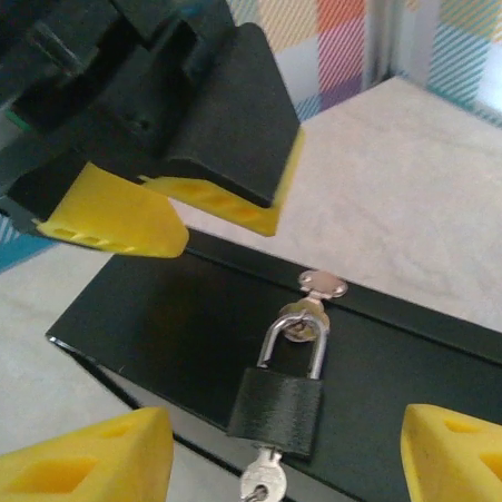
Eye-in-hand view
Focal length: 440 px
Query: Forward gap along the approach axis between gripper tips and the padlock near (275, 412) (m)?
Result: 0.053
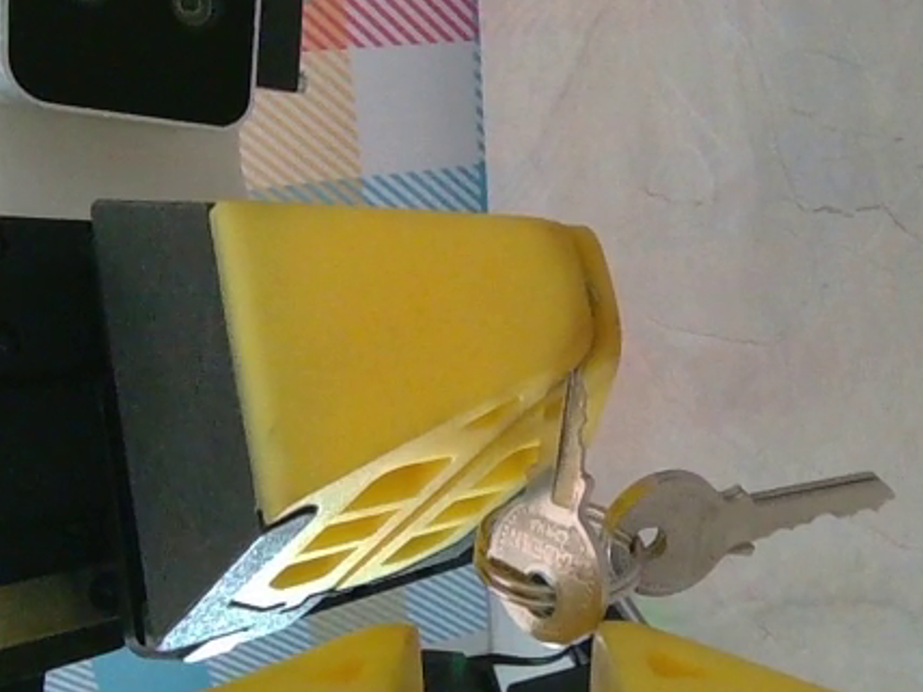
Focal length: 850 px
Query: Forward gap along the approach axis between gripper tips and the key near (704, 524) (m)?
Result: 0.015
